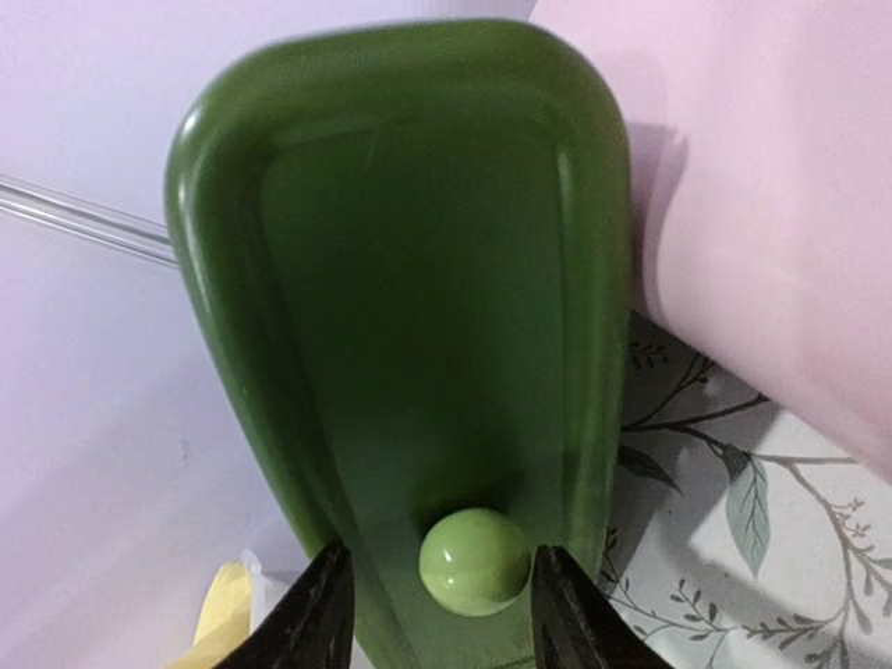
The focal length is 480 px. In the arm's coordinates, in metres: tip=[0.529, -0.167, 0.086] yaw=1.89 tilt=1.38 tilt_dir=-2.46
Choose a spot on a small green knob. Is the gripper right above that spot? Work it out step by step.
Small green knob: at (475, 551)
Where the gripper would land: (443, 568)
Error right in the picture: about 0.016 m
Error up in the picture: about 0.000 m
Picture right, in the arm's axes = (cos(yaw), sin(yaw)) = (cos(1.89), sin(1.89)) = (-0.314, 0.949)
Picture up, in the arm's axes = (-sin(yaw), cos(yaw)) = (-0.949, -0.314)
Move = error right * picture right + error up * picture up = 0.016 * (-0.314, 0.949) + 0.000 * (-0.949, -0.314) = (-0.005, 0.015) m
Goal = tip + move = (0.529, -0.167) + (-0.005, 0.015) = (0.524, -0.152) m
Length of the move = sqrt((-0.005)^2 + 0.015^2) = 0.016 m
Lined up (within 0.02 m)? 0.016 < 0.02, so yes
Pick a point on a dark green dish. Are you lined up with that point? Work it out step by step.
Dark green dish: at (397, 201)
Where the gripper would land: (443, 568)
Error right in the picture: about 0.056 m, after correcting for the viewing angle (in raw pixels, the point is left of the landing spot)
Error up in the picture: about 0.034 m
Picture right, in the arm's axes = (cos(yaw), sin(yaw)) = (cos(1.89), sin(1.89)) = (-0.314, 0.949)
Picture up, in the arm's axes = (-sin(yaw), cos(yaw)) = (-0.949, -0.314)
Move = error right * picture right + error up * picture up = 0.056 * (-0.314, 0.949) + 0.034 * (-0.949, -0.314) = (-0.050, 0.042) m
Goal = tip + move = (0.529, -0.167) + (-0.050, 0.042) = (0.479, -0.125) m
Length of the move = sqrt((-0.050)^2 + 0.042^2) = 0.065 m
Lined up (within 0.02 m)? 0.065 >= 0.02, so no
